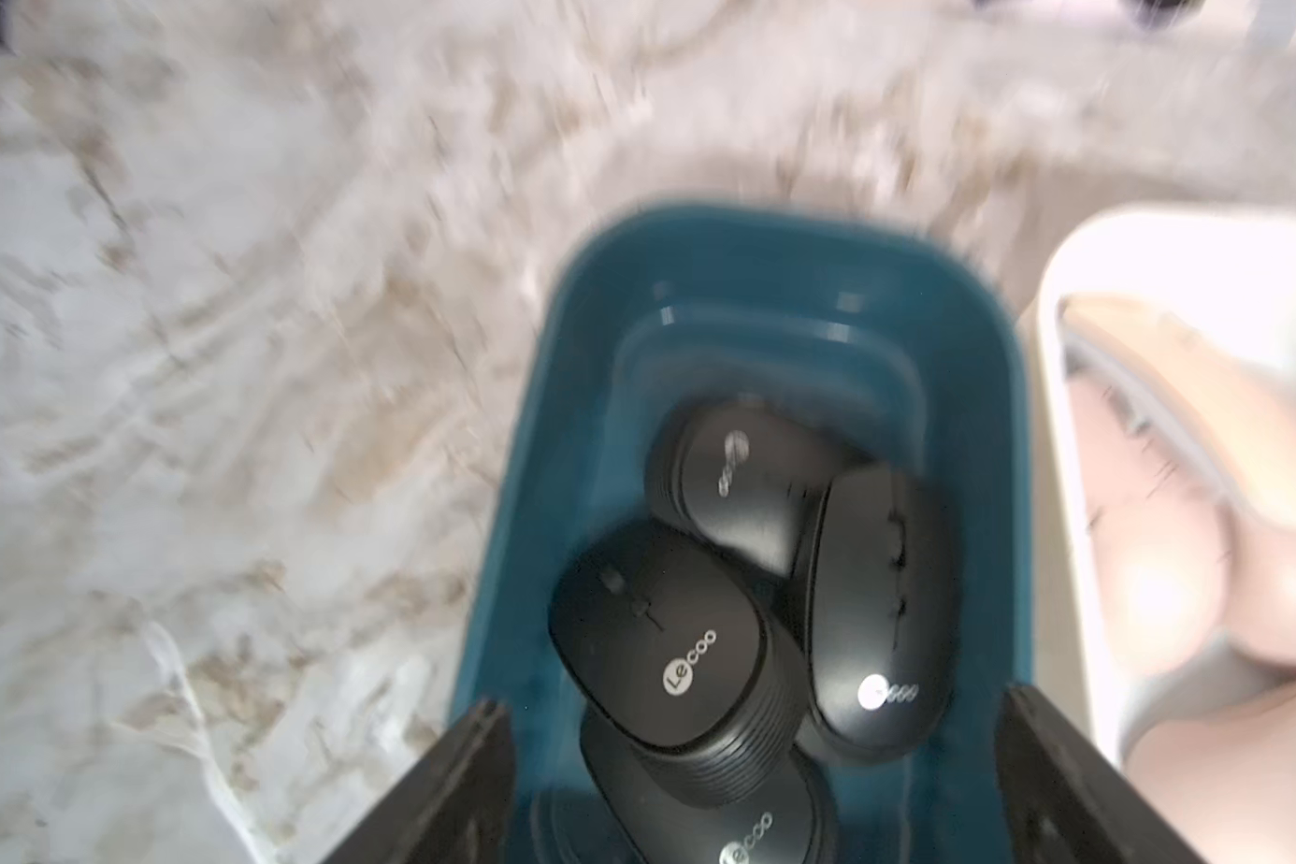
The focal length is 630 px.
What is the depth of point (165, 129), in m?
0.294
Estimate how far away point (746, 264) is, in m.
0.242
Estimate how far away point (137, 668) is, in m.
0.227
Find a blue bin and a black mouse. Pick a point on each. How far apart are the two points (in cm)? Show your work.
Blue bin: pixel (830, 318), depth ≈ 26.9 cm
Black mouse: pixel (681, 657), depth ≈ 19.2 cm
Difference in the image plane ≈ 11.7 cm
Depth difference = 26.9 - 19.2 = 7.7 cm
Total distance = sqrt(difference in the image plane^2 + depth difference^2) = sqrt(11.7^2 + 7.7^2) = 14.0 cm
